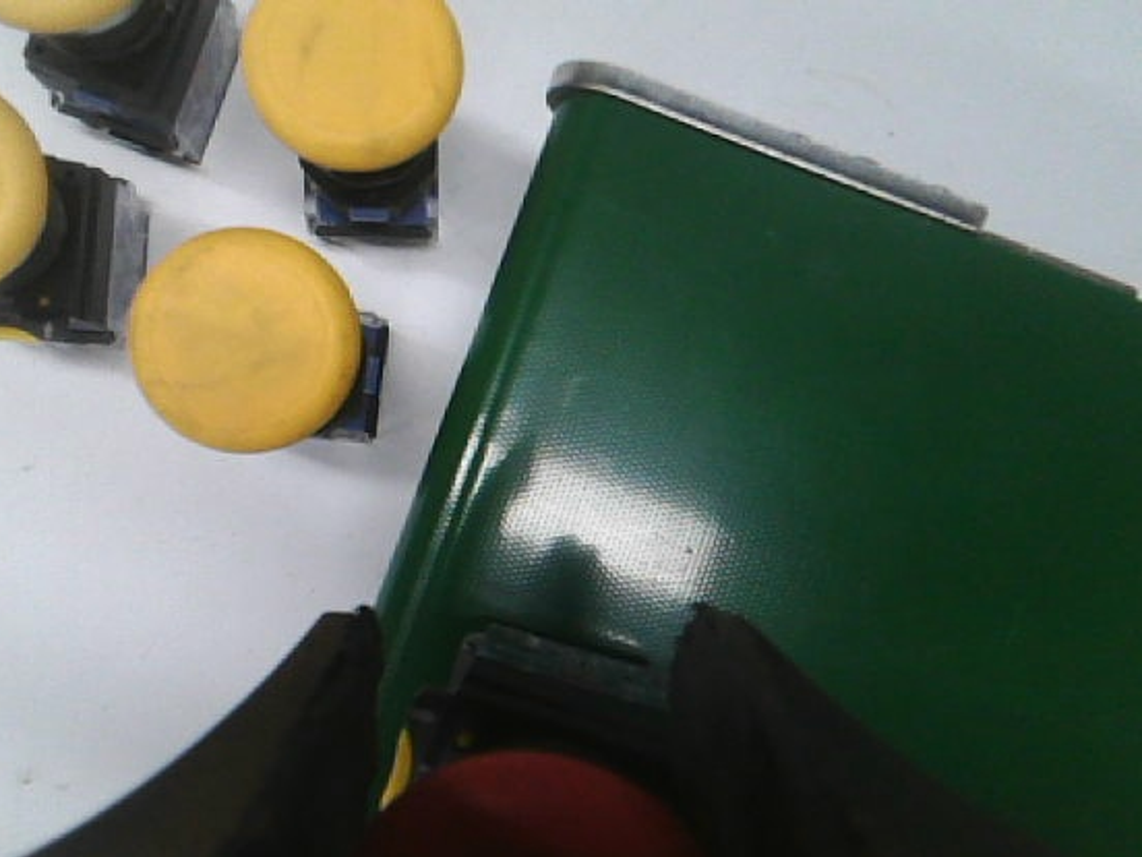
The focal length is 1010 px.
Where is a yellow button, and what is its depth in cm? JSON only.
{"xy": [352, 77], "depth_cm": 17.5}
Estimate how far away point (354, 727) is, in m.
0.113
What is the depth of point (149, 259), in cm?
24.2
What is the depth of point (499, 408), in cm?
17.8
